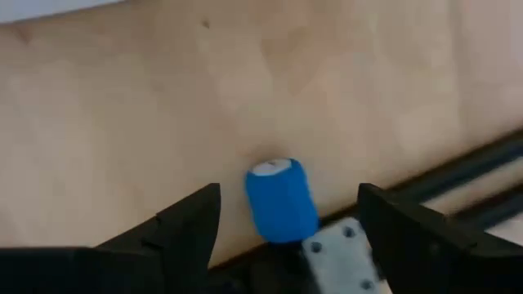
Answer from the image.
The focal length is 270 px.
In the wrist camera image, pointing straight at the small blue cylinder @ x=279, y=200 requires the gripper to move down.
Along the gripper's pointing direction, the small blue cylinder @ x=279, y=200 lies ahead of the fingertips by 7.1 cm.
